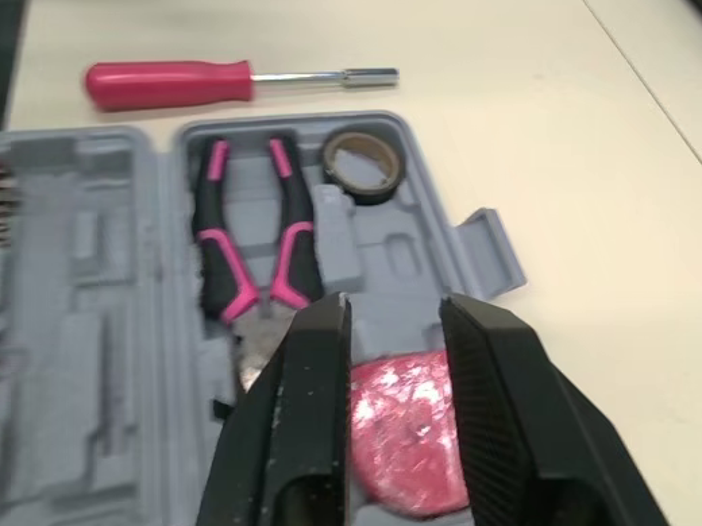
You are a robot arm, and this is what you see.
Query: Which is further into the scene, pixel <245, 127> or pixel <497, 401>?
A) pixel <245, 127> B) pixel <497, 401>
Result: A)
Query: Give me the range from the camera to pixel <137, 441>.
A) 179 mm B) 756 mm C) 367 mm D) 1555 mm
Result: A)
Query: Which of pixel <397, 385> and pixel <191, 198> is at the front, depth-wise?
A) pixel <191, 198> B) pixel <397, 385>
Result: B)
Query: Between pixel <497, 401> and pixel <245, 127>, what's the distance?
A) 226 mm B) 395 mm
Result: A)
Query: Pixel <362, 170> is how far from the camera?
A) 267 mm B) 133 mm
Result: A)
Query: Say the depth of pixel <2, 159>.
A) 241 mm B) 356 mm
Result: A)
